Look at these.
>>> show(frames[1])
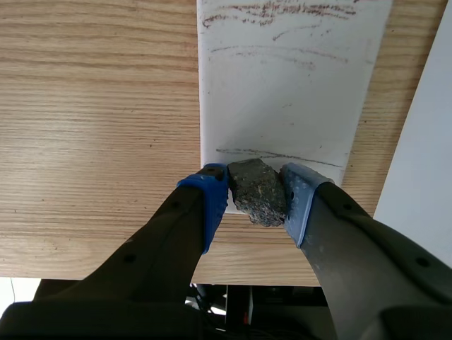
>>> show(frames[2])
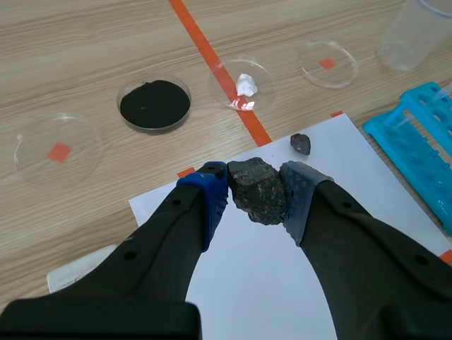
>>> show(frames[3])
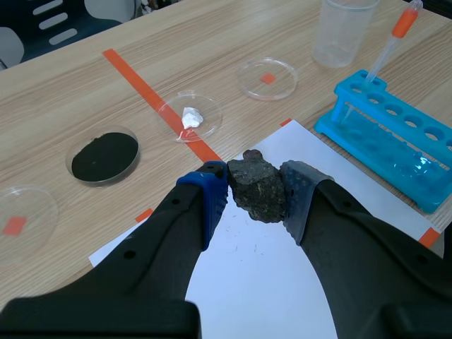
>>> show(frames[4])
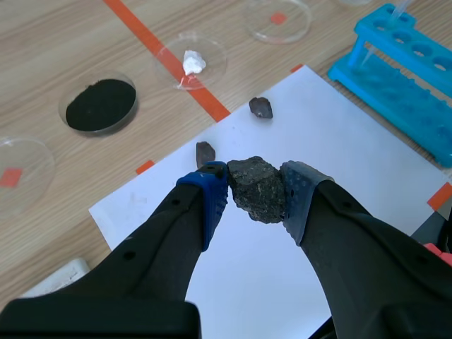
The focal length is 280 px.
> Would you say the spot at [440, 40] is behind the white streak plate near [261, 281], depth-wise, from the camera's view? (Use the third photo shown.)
yep
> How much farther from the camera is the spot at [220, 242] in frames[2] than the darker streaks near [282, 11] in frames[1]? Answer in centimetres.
18.8 centimeters
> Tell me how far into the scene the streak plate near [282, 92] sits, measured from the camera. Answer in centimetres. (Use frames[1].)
approximately 9.9 centimeters
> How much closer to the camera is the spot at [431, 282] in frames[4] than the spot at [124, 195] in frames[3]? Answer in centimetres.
24.5 centimeters
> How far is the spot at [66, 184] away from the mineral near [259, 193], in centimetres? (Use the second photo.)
approximately 23.6 centimeters
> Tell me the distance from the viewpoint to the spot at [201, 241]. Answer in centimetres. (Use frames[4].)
approximately 11.9 centimeters
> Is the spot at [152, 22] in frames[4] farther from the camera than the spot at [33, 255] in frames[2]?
yep
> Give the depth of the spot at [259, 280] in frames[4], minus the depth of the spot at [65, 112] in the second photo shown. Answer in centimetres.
-8.4 centimeters
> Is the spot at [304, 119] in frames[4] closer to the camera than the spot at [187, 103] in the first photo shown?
nope
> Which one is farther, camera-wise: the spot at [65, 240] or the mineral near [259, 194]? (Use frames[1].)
the spot at [65, 240]
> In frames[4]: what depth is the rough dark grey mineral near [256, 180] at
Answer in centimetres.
approximately 13.0 centimeters
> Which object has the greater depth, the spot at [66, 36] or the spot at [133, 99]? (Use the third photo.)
the spot at [66, 36]
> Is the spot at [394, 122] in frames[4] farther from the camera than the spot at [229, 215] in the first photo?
yep
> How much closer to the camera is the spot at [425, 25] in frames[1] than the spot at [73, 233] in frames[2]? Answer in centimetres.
16.2 centimeters
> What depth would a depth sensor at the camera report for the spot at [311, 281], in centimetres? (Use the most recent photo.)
approximately 23.3 centimeters
